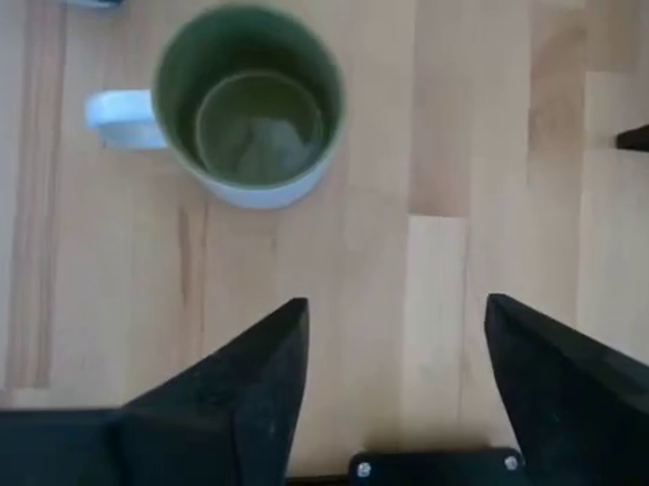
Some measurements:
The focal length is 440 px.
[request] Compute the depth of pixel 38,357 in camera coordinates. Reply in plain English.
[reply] That's 29.6 cm.
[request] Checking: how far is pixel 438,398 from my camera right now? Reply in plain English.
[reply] 32.2 cm, roughly.
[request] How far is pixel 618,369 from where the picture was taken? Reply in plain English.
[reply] Around 6.5 cm.
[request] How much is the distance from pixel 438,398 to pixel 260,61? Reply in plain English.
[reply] Straight line: 26.7 cm.
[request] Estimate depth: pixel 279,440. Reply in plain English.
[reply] I'd say 7.9 cm.
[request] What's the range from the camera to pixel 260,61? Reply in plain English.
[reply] Depth: 28.5 cm.
